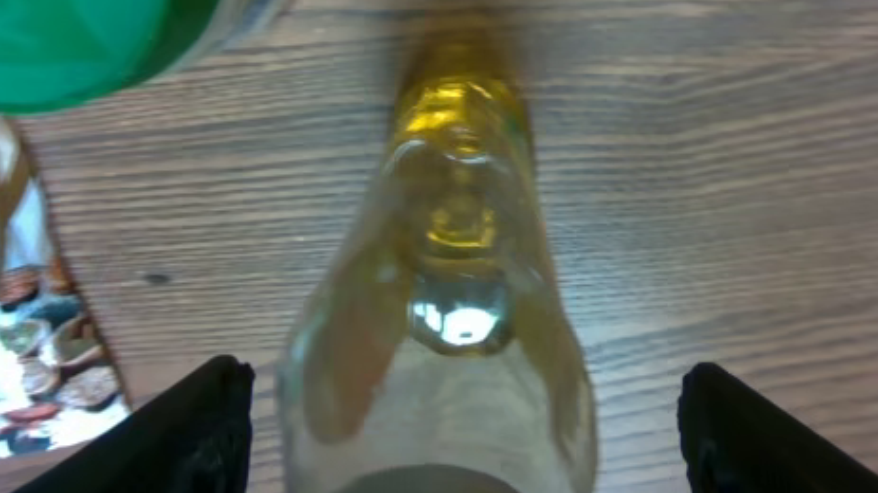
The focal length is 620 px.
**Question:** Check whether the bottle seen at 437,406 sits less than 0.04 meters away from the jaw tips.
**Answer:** Yes.

